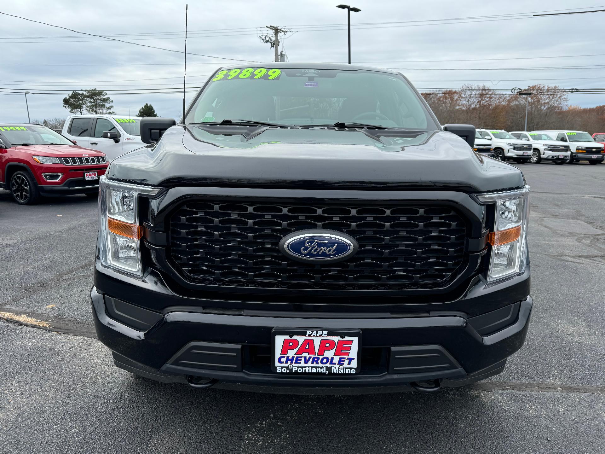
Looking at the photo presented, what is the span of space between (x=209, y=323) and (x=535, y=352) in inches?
88.8

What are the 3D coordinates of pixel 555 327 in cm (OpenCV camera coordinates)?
(187, 74, 326)

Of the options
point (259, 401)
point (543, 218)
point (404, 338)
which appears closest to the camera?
point (404, 338)

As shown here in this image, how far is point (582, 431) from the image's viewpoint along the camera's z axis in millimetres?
2078

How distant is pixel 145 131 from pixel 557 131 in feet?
92.7

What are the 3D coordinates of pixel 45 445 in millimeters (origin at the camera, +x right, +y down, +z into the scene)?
(-1131, 962, 1940)

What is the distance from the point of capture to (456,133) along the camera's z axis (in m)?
2.96

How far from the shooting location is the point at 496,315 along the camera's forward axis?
70.8 inches

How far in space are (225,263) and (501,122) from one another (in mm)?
75537

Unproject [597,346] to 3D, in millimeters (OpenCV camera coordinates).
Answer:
(1986, 806, 2959)

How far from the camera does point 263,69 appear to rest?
3.37 meters

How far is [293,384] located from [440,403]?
3.28ft

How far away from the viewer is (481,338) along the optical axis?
5.77 ft

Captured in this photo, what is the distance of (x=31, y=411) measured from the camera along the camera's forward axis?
217 centimetres

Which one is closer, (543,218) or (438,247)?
(438,247)

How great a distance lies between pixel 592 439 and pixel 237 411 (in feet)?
5.45

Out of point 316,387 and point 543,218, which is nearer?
point 316,387

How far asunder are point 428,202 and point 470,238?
0.77ft

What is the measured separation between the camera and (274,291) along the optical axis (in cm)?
172

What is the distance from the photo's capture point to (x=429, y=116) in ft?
9.90

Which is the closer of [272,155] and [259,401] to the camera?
[272,155]

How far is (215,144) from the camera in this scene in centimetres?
195

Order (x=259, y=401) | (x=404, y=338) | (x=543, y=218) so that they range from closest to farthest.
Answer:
1. (x=404, y=338)
2. (x=259, y=401)
3. (x=543, y=218)
